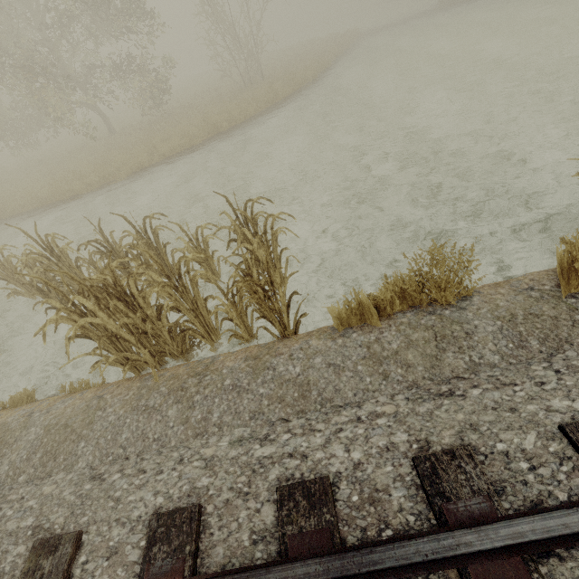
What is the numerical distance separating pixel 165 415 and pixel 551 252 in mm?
5532

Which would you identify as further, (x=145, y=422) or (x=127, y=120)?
(x=127, y=120)

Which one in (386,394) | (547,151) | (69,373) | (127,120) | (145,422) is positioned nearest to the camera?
(386,394)

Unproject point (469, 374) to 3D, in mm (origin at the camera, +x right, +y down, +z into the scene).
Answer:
(1561, 732, 2504)

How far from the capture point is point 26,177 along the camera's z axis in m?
16.8

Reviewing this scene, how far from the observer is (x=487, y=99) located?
29.8 feet

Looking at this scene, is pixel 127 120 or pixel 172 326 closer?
pixel 172 326

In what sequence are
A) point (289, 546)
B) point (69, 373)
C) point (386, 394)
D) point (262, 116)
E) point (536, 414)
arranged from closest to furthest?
1. point (289, 546)
2. point (536, 414)
3. point (386, 394)
4. point (69, 373)
5. point (262, 116)

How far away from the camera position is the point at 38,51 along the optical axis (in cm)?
1332

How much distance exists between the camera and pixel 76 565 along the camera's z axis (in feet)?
6.93

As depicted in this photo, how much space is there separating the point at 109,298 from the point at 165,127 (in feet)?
59.0

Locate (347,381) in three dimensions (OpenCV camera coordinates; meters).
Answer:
(0.56, 0.87, 2.75)

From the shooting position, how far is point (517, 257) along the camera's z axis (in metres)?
4.30

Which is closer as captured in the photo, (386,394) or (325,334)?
(386,394)

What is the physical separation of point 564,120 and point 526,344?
7603 mm

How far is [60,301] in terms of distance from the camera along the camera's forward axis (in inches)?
215

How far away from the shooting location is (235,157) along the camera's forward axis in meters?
11.2

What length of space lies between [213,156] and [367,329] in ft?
37.7

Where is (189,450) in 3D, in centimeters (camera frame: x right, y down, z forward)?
(-90, 146, 261)

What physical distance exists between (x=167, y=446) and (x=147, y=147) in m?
15.3

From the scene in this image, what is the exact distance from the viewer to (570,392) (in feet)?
6.93

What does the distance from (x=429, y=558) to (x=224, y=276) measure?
5.14m
